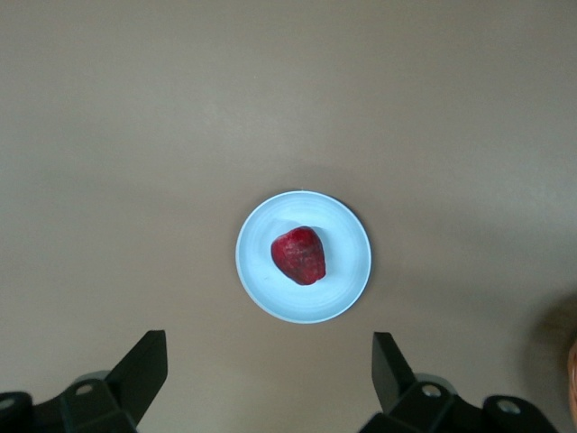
**At which pixel can you see an apple, and how far away, in centimeters? If something is missing from the image, reply "can't see it".**
[299, 254], 46.5 cm

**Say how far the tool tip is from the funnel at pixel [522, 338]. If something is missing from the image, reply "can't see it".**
can't see it

**Locate the blue plate with one point. If something is missing from the image, reply "can't see it".**
[261, 289]

